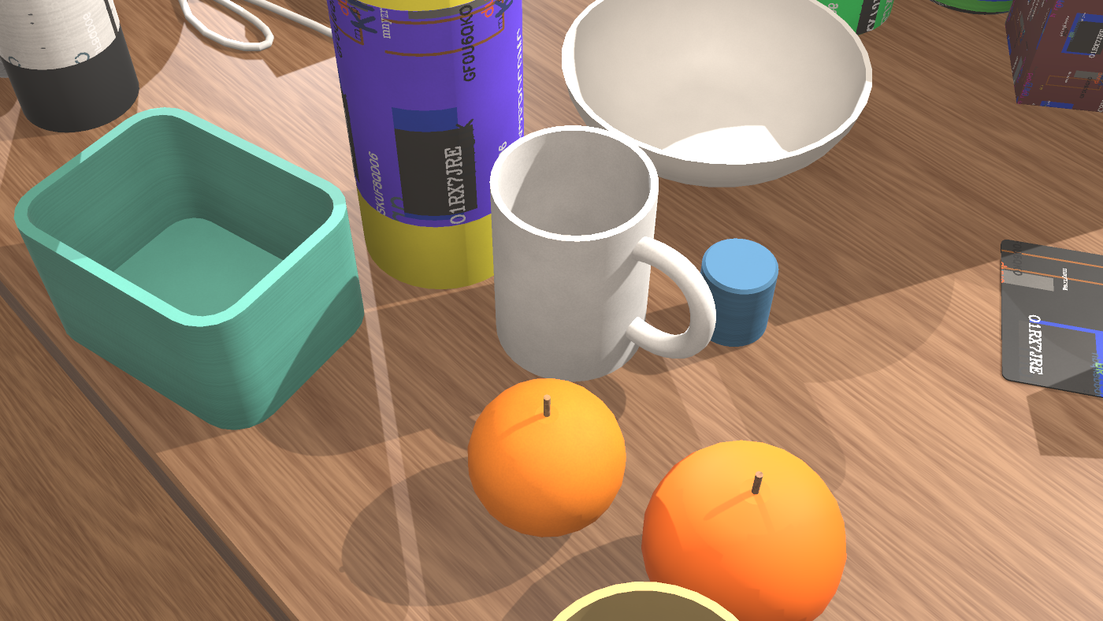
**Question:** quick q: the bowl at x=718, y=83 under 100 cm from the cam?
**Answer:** Yes.

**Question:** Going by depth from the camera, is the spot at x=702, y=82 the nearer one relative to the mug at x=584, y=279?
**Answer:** No.

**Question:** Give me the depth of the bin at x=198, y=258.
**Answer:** 55.5 cm.

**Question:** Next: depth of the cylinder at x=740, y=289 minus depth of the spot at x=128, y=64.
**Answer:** -12.2 cm.

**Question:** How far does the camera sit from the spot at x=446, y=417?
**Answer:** 50.1 cm.

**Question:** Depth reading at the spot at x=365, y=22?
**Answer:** 44.4 cm.

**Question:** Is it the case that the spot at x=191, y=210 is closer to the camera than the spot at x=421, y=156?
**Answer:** No.

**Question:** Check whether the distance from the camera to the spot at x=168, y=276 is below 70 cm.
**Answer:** Yes.

